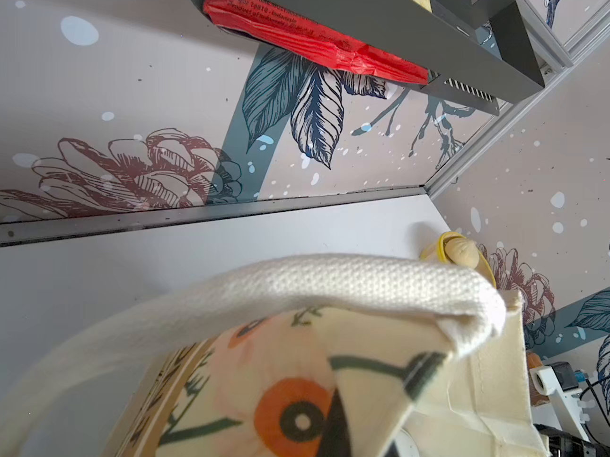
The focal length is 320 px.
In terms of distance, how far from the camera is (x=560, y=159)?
650 mm

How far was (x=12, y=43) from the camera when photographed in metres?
0.277

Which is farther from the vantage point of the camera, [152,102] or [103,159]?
[103,159]

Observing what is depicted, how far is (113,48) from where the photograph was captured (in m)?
0.306

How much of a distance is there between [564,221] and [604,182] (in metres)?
0.110

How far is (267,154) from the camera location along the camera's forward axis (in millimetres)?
509

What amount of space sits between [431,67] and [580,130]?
0.643 m

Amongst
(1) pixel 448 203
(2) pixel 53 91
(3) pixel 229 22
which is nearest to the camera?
(3) pixel 229 22

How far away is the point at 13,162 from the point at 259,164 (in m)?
0.269

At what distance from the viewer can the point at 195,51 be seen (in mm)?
338

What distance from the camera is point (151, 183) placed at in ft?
1.470

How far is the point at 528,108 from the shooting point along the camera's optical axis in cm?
68.9

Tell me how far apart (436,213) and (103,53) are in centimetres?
75.7

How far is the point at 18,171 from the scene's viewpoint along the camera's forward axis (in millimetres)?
362

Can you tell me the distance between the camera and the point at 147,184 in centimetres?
44.8

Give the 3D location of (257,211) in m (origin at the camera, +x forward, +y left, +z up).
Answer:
(0.564, 0.076, 0.028)

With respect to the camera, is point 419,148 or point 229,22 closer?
point 229,22

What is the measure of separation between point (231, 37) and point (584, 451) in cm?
59.5

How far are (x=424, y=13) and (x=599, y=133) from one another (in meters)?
0.699

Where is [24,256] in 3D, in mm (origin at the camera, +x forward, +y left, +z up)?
(370, 277, -26)

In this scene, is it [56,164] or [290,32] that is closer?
[290,32]

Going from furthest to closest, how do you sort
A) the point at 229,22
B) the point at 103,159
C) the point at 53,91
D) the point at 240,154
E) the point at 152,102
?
the point at 240,154
the point at 103,159
the point at 152,102
the point at 53,91
the point at 229,22

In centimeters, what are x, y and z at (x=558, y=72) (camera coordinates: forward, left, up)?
(62.6, -56.8, 32.9)
